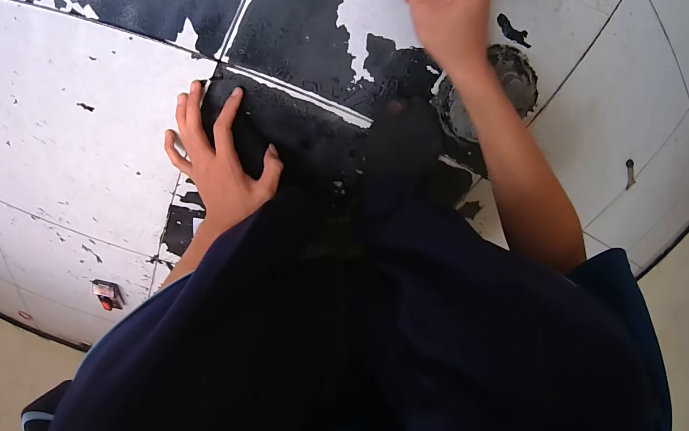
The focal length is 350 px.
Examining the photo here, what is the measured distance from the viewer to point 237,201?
0.368 m

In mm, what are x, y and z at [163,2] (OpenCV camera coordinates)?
(-173, -205, 263)

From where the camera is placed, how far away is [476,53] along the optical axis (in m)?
0.257

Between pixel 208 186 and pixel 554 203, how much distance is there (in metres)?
0.365

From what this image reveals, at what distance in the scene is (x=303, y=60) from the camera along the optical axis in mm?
340

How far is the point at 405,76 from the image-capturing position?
0.371 metres

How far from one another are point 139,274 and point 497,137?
662 mm

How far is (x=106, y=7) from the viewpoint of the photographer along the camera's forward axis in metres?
0.248

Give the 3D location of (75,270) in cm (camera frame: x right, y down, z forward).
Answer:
(-57.5, 13.8, 59.6)

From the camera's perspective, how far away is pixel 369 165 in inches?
17.56

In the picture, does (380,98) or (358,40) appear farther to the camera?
(380,98)

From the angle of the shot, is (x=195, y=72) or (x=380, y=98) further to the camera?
(x=380, y=98)

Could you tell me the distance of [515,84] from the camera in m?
0.368

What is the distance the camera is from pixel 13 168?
0.379m

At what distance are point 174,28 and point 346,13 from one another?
0.175 metres

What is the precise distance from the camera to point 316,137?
42.1 cm

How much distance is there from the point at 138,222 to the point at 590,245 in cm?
99.4

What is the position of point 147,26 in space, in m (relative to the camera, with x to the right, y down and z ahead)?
(-0.196, -0.187, 0.276)

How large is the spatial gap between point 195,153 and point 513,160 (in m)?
0.320

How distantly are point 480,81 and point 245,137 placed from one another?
10.03 inches
